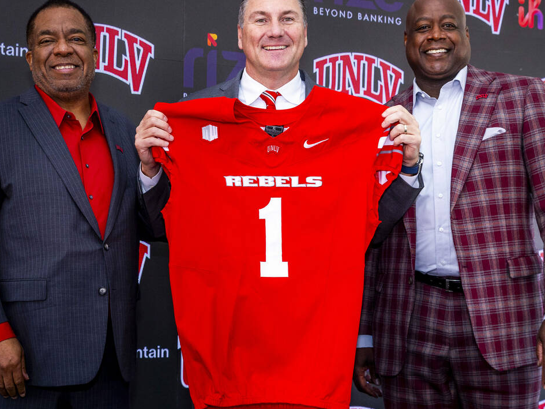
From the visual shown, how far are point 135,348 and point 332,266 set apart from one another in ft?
2.50

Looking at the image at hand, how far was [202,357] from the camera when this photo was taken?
1.55 meters

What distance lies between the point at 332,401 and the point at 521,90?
1.20 metres

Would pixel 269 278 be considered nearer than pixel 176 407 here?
Yes

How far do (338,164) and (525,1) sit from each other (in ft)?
8.97

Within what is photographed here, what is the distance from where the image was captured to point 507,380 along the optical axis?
1.78m

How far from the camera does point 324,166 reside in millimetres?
1627

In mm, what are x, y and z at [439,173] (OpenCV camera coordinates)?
(574, -105, 1868)

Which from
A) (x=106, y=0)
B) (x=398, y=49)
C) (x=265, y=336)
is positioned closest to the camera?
(x=265, y=336)

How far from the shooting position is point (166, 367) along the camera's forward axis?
114 inches

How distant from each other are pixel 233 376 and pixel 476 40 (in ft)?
9.37

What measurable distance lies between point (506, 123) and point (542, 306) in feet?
2.08

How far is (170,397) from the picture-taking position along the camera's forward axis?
289 centimetres

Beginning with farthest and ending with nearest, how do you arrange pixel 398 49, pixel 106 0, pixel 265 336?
1. pixel 398 49
2. pixel 106 0
3. pixel 265 336

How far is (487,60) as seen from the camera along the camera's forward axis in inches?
139

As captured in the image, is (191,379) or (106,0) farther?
(106,0)

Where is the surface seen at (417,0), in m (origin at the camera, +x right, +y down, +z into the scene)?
(0.56, -0.79, 2.10)

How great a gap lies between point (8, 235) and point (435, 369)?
1.46 meters

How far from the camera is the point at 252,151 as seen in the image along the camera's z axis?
1.64 meters

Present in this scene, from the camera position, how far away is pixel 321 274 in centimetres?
158

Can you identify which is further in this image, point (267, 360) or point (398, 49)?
point (398, 49)

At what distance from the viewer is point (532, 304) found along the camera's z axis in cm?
182

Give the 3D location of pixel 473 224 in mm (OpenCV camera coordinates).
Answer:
(666, 65, 1804)
